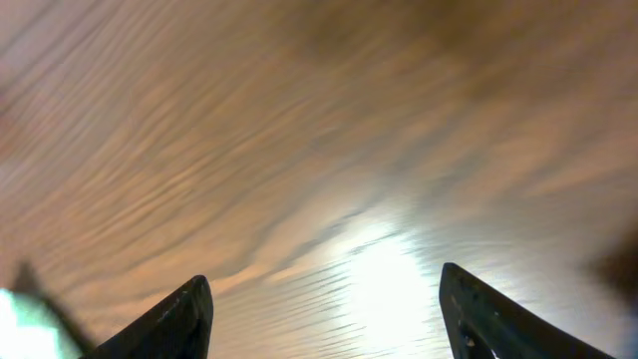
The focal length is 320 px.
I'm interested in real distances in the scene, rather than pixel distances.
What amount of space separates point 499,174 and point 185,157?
17.5 cm

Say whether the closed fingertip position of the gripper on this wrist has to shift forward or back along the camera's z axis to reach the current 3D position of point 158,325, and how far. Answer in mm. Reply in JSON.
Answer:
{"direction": "back", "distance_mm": 31}

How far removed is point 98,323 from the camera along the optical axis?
0.956 ft

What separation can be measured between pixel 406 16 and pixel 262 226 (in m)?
0.137

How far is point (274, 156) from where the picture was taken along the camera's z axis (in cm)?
18.2

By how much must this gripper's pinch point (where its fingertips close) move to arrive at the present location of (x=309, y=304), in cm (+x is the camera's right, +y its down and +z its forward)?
(-0.4, 4.6, 11.1)

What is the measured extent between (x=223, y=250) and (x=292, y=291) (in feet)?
0.174

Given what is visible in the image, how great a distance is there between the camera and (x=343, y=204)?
177 mm

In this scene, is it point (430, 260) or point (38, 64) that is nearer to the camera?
point (430, 260)

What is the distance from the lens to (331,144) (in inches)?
6.65

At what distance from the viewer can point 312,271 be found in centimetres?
19.7

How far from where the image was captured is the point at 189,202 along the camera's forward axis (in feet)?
0.696

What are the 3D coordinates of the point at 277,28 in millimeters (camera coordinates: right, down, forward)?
(-19, -74, 160)

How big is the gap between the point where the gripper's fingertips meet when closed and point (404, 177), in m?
0.088

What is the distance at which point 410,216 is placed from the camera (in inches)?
6.59

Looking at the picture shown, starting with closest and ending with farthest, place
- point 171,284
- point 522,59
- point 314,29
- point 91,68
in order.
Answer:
point 522,59, point 314,29, point 91,68, point 171,284

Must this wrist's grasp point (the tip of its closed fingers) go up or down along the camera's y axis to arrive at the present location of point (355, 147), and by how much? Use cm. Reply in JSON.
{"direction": "up", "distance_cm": 5.1}

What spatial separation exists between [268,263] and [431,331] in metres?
0.104

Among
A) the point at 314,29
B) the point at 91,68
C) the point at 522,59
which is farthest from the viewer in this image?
the point at 91,68

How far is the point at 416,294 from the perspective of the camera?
18.0cm

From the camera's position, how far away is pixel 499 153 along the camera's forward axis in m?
0.145

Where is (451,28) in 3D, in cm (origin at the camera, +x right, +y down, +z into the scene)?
(5.7, -6.4, 13.7)

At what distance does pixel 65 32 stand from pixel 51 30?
12 mm

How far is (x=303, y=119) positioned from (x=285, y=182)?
0.038 metres

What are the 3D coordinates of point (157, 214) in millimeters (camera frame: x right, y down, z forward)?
(-111, 26, 225)

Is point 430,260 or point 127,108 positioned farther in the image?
point 127,108

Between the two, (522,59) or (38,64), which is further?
(38,64)
